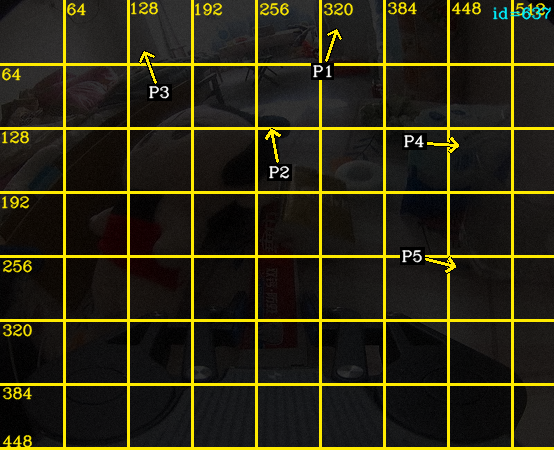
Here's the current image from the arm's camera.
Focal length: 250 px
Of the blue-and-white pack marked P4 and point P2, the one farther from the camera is point P2.
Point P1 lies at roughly 173.5 centimeters from the camera.
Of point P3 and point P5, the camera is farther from point P3.
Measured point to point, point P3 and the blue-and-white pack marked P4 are 343.3 centimeters apart.
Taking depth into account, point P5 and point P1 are 248.1 centimeters apart.
